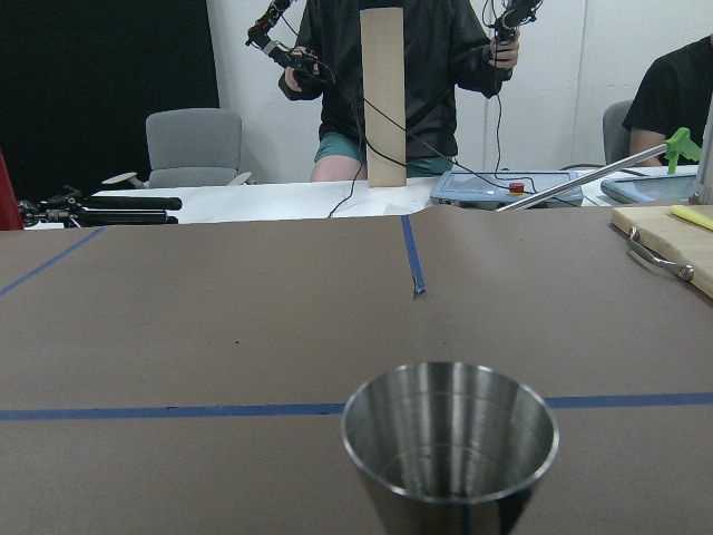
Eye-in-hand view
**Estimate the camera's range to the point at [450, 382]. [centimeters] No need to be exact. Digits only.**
14

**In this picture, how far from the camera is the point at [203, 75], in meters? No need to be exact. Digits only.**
2.26

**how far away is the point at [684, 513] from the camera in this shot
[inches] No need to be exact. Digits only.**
9

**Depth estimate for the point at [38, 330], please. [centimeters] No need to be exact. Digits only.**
43

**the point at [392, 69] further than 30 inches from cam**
yes

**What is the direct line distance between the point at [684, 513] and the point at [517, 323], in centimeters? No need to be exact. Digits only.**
18

